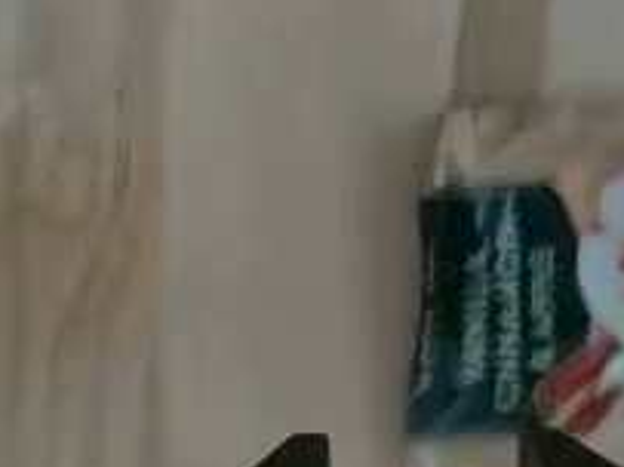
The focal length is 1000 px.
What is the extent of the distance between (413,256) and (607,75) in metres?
0.043

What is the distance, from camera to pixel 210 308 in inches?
6.31

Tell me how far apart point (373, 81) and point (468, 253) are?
0.104ft

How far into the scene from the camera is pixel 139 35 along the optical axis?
0.150 meters

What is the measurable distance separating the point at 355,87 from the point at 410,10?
1.4cm

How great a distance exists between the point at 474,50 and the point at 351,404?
0.201 feet

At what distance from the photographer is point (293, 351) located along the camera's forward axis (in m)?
0.164

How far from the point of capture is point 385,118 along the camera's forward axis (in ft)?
0.519

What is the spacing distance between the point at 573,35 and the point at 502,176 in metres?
0.025

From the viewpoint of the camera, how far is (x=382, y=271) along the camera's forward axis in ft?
0.536

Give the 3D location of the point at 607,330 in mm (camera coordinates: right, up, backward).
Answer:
(51, -17, -170)

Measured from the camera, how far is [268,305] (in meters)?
0.162

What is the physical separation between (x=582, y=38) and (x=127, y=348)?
0.088m

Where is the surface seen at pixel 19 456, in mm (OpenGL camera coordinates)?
(-47, -36, -161)

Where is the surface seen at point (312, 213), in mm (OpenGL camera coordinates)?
(0, 3, -160)

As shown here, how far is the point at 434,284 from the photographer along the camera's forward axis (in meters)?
0.163

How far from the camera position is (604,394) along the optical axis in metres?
0.172

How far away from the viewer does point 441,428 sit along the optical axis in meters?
0.169
